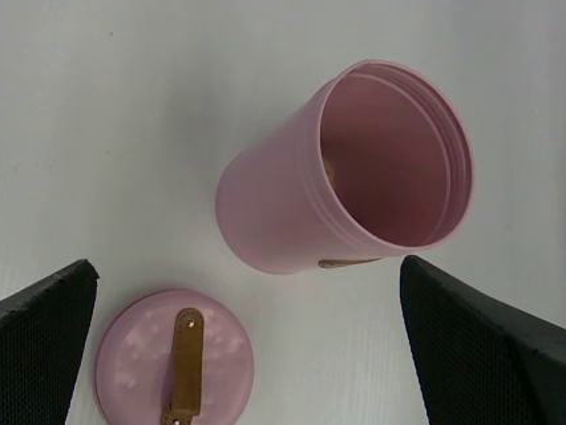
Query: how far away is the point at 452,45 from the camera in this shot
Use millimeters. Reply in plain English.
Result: The estimated depth of the point at 452,45 from the camera is 535 mm.
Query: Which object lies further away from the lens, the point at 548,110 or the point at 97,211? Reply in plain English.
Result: In this photo, of the point at 548,110 and the point at 97,211, the more distant one is the point at 548,110.
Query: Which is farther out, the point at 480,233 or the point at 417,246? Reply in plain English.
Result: Between the point at 480,233 and the point at 417,246, the more distant from the lens is the point at 480,233.
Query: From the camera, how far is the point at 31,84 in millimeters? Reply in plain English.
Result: The picture puts the point at 31,84 at a depth of 352 mm.
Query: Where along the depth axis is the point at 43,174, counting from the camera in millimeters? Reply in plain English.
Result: From where the picture was taken, the point at 43,174 is about 345 mm away.
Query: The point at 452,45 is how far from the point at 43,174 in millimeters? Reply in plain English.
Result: The actual distance between the point at 43,174 and the point at 452,45 is close to 411 mm.
